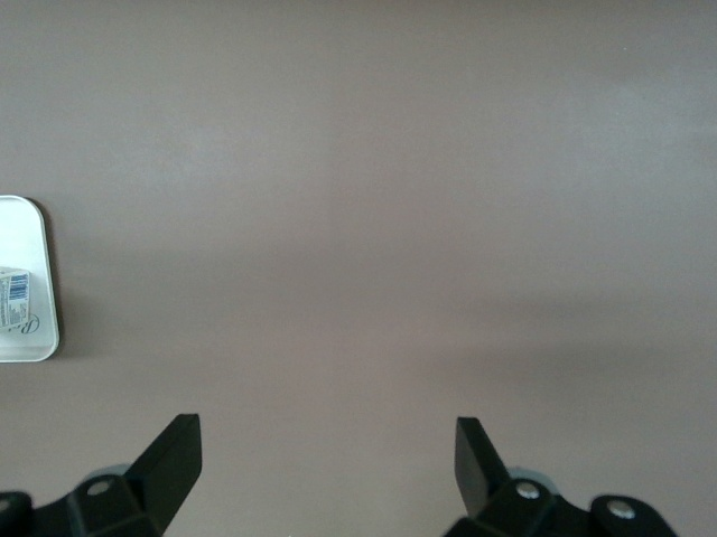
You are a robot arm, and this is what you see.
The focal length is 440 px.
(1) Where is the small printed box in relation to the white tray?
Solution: The small printed box is on the white tray.
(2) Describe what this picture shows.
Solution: Two black gripper fingers reach in from the bottom over a plain greyish surface, with part of a white tray holding a small printed box at the left edge.
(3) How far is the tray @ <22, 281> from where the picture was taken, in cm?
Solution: 56.0 cm from the camera.
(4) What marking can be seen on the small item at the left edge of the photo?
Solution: It has a barcode printed on it.
